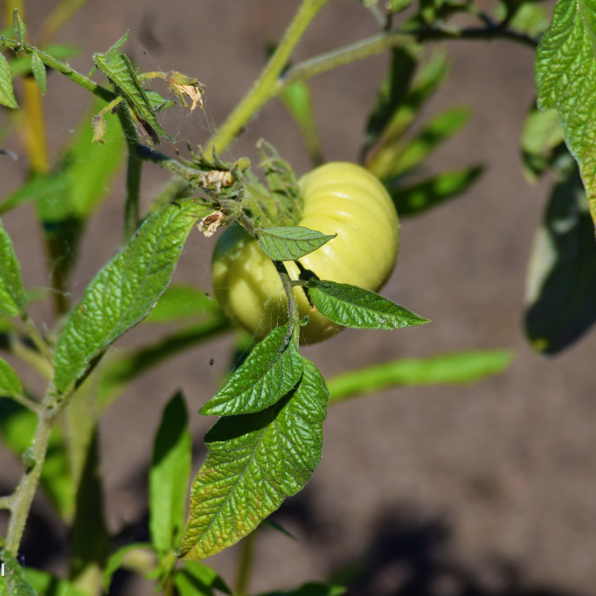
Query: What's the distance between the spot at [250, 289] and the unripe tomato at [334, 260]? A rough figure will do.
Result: 3 cm
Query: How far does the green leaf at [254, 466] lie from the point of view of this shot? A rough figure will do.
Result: 33 cm
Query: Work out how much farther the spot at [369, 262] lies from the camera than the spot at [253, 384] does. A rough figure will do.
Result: 7 cm
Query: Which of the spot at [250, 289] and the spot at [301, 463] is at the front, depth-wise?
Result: the spot at [301, 463]
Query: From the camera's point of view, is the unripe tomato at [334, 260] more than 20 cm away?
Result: yes
